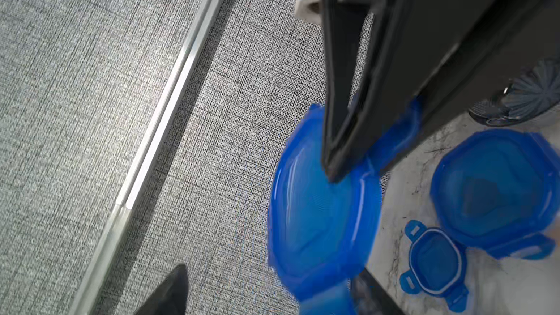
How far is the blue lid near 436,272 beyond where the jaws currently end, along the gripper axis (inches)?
6.0 in
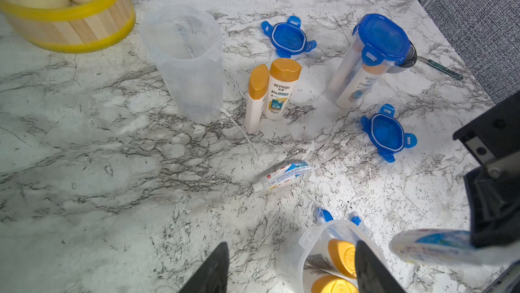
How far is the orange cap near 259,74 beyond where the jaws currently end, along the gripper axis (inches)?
7.4 in
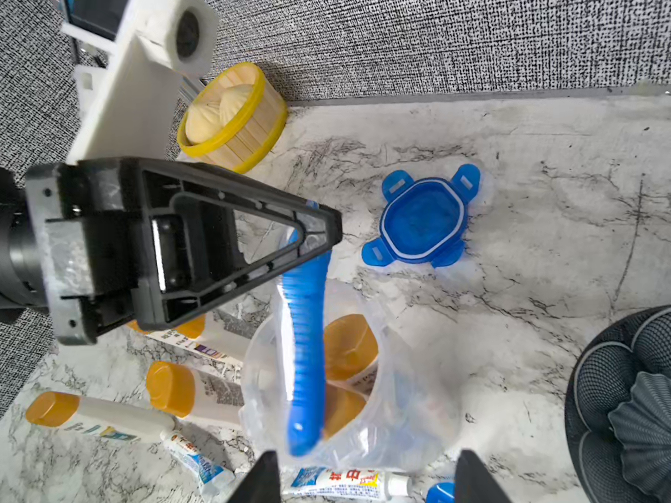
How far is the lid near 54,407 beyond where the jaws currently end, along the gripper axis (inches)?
6.3 in
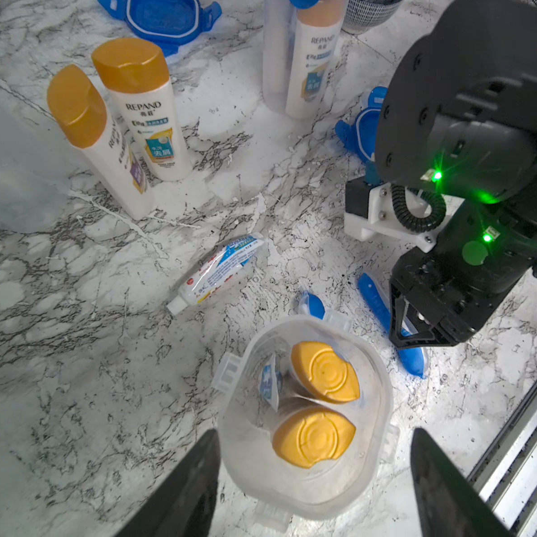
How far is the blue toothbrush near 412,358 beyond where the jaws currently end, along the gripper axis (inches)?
5.9 in
